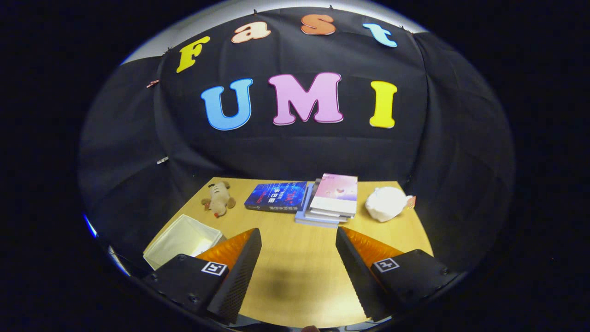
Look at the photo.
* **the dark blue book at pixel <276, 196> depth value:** 65 centimeters
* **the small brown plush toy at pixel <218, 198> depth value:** 65 centimeters
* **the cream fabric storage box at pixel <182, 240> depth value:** 36 centimeters
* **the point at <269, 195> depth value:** 67 centimeters
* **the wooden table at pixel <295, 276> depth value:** 34 centimeters
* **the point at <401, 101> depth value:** 58 centimeters
